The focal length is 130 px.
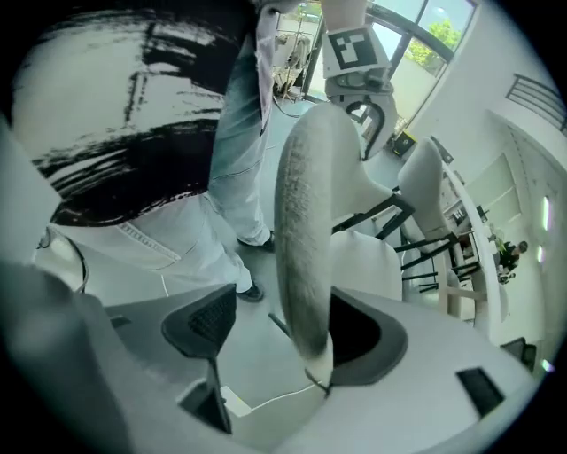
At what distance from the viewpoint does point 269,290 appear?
0.756 metres

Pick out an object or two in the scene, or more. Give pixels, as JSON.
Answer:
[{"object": "backrest", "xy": [306, 221]}]

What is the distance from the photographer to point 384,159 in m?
2.053

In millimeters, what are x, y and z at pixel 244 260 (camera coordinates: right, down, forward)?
(-237, 232, 814)

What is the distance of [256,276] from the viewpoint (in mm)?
779

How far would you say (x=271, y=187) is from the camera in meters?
1.103

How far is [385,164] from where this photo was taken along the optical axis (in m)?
1.951

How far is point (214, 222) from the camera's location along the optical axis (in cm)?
91.1

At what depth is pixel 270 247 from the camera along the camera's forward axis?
2.856 feet

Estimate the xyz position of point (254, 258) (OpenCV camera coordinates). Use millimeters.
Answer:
(-171, 222, 828)

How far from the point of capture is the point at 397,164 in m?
2.129
